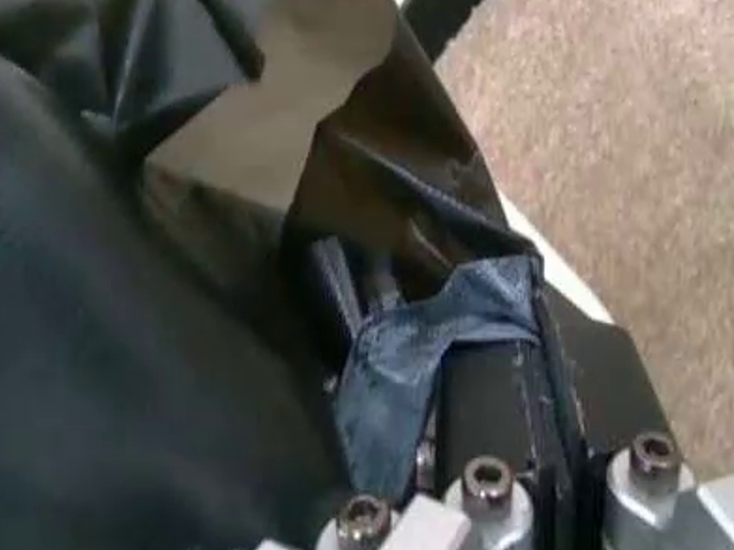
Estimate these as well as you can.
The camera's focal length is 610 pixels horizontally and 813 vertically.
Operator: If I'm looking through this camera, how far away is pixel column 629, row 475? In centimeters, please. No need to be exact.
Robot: Approximately 8 cm.
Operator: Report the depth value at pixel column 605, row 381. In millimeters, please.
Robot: Somewhere near 99 mm.
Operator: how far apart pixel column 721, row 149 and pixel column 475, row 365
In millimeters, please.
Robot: Straight line: 263 mm.
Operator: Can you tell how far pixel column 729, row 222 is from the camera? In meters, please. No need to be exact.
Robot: It's roughly 0.29 m from the lens.
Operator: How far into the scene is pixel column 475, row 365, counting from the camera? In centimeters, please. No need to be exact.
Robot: That's 11 cm.
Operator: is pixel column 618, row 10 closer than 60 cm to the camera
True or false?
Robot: true
